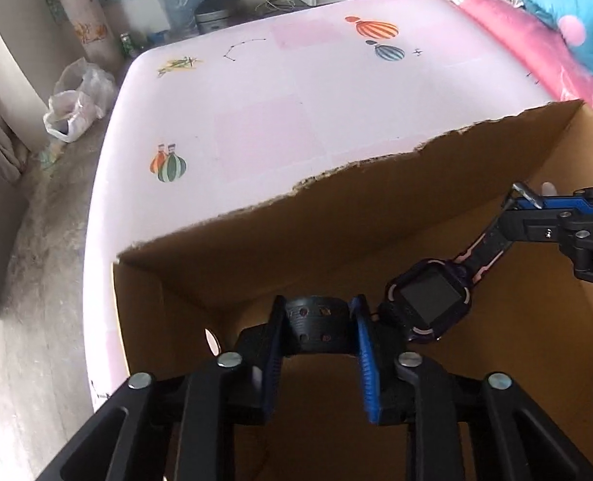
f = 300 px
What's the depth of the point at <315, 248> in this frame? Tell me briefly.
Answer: The point at <315, 248> is at a depth of 6 in.
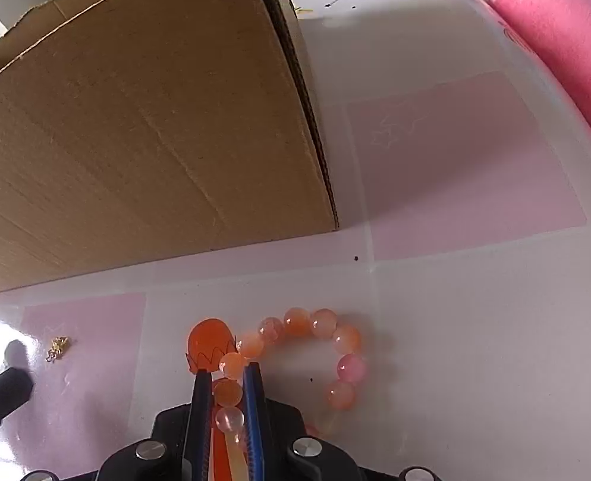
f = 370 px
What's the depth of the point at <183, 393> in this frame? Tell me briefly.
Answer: The point at <183, 393> is at a depth of 5 in.
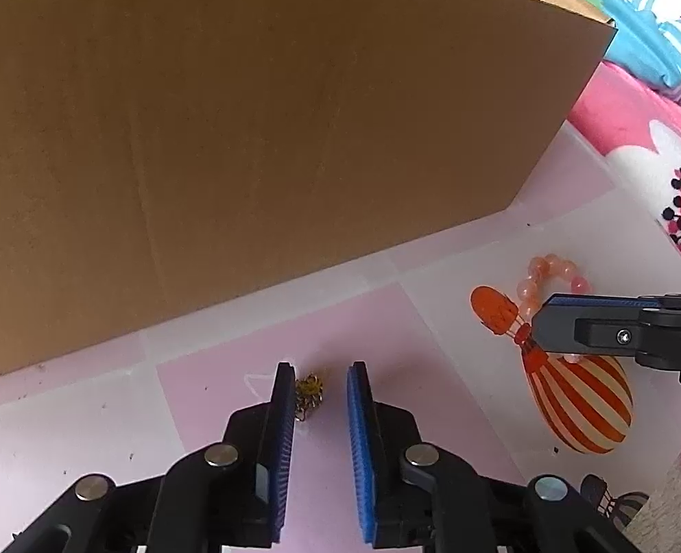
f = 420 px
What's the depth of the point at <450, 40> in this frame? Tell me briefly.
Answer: The point at <450, 40> is at a depth of 3 in.
